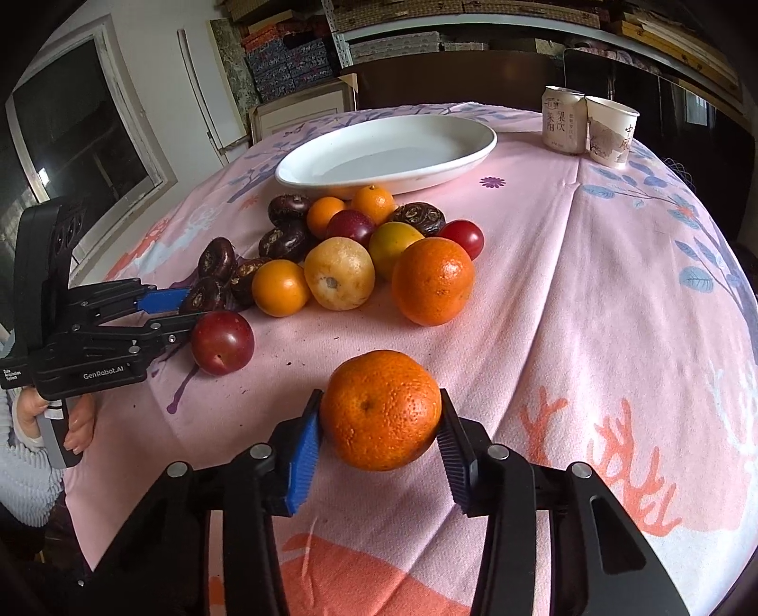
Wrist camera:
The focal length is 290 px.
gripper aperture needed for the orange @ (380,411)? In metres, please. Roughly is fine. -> Around 0.04 m, I'd say.
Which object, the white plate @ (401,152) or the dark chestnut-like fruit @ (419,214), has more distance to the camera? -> My answer is the white plate.
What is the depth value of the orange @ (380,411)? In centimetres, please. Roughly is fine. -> Maybe 9 cm.
